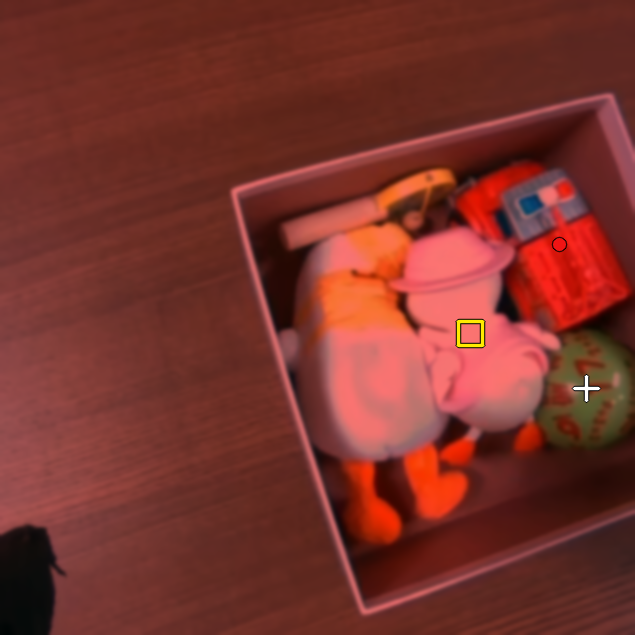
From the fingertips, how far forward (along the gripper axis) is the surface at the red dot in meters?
0.234 m
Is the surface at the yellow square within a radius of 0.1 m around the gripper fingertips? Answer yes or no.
No
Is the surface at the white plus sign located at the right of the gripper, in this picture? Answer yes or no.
Yes
